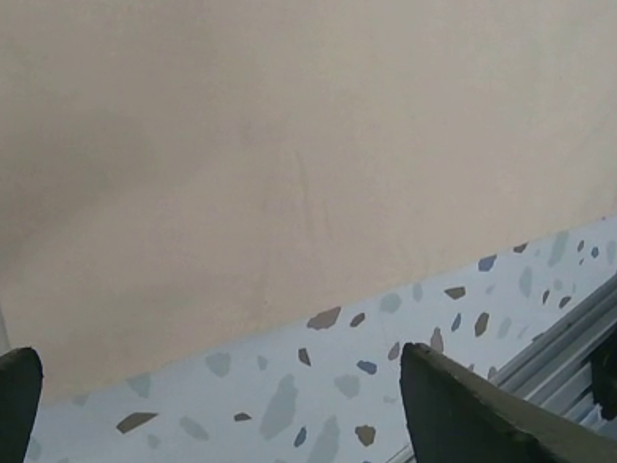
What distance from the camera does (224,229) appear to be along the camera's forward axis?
0.843ft

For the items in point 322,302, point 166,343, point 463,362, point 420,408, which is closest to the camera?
point 420,408

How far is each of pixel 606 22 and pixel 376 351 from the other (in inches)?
9.42

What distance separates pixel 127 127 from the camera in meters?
0.222

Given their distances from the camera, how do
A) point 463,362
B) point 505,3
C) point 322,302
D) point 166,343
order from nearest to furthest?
point 166,343 → point 322,302 → point 505,3 → point 463,362

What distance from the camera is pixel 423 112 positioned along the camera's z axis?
0.311 metres

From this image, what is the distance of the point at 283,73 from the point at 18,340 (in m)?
0.148

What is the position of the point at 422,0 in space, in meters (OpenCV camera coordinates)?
(0.052, -0.107, 0.294)

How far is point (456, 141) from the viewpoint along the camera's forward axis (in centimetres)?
33.0

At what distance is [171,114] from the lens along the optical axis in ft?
0.759

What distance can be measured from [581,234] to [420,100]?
0.192 meters

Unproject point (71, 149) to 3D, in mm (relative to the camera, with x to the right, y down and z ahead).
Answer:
(-83, -29, 211)

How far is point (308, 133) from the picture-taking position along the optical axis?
10.70 inches

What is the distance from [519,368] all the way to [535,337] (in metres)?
0.024

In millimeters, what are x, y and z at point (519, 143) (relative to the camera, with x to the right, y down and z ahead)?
(119, -50, 362)

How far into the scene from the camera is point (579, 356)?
0.471 metres

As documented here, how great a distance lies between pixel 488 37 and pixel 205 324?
205 mm

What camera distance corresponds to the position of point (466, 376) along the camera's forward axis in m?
0.120

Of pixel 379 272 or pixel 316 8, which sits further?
pixel 379 272

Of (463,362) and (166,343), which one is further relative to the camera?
(463,362)

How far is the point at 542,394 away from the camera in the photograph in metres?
0.453

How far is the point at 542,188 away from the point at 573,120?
45mm
